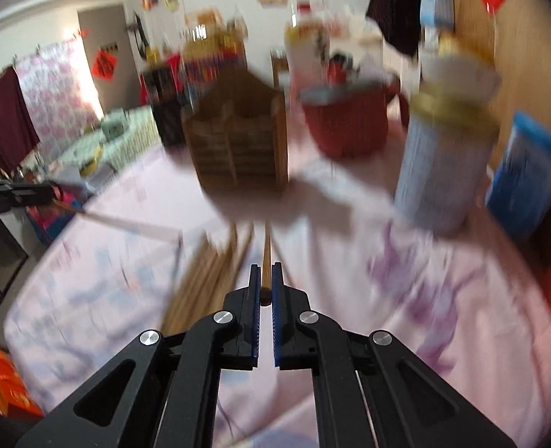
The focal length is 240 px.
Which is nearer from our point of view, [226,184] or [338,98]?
[338,98]

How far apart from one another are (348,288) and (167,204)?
0.322 m

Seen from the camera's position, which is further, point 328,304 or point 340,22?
point 340,22

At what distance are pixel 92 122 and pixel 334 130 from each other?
269.1 centimetres

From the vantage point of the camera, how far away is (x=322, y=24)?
37.4 cm

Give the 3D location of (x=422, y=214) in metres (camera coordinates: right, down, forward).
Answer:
(0.201, -0.010, 0.276)

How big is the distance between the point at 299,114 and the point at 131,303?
0.520 meters

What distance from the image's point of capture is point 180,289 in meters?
0.264

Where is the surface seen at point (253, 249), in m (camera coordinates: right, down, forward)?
(-0.029, 0.033, 0.300)

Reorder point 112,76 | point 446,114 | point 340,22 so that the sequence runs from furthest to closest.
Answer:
point 112,76 > point 340,22 > point 446,114

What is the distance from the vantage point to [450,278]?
0.741ft

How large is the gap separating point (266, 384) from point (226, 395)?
39mm

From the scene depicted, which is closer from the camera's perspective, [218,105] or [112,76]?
[218,105]

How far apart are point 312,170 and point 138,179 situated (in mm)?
377

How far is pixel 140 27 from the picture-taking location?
1787mm

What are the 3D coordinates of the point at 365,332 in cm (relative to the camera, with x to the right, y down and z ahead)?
(9.2, 11.1, 21.0)

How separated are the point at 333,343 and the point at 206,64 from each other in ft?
1.934

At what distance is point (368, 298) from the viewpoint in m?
0.237

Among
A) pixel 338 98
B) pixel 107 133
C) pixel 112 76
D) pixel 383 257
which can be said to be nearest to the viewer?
pixel 383 257

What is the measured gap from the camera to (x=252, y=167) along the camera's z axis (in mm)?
341

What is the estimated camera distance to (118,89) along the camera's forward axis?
2086 millimetres

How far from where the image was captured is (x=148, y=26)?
72.13 inches

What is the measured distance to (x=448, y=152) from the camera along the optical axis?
0.669ft
